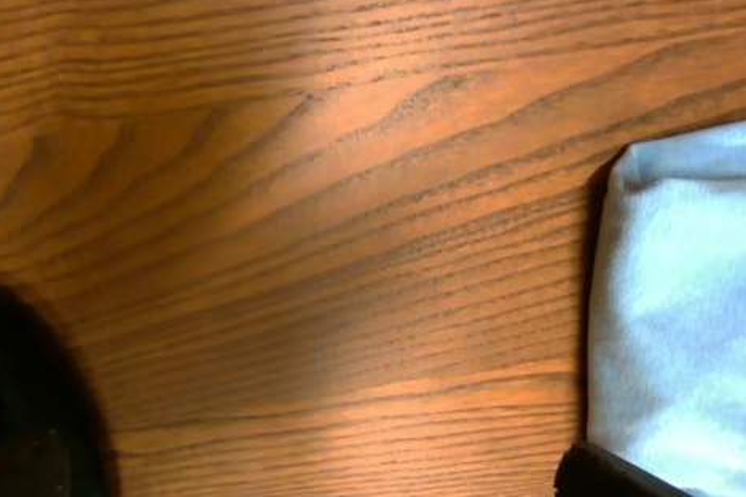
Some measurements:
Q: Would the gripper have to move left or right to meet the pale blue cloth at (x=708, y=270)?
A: Right
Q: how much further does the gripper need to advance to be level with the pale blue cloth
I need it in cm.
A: 9.4 centimetres
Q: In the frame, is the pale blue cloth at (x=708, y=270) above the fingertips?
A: Yes
